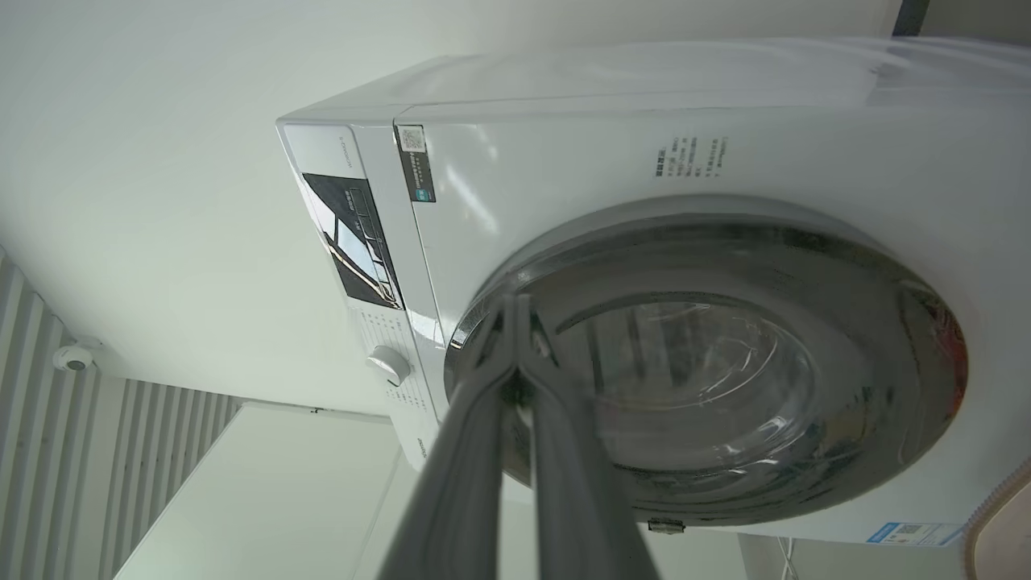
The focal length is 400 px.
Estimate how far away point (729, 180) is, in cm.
29.7
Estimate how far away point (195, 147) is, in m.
1.081
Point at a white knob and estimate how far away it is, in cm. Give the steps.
Position in the image: (388, 364)
Endpoints: (373, 349), (406, 378)
Size in the image = sqrt((406 - 373)^2 + (378 - 349)^2) = 44 px
Actual size ≈ 5.5 cm
Depth = focal length * actual size / size in the image = 400 * 5.5 / 44 = 50.0 cm
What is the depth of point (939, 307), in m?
0.275
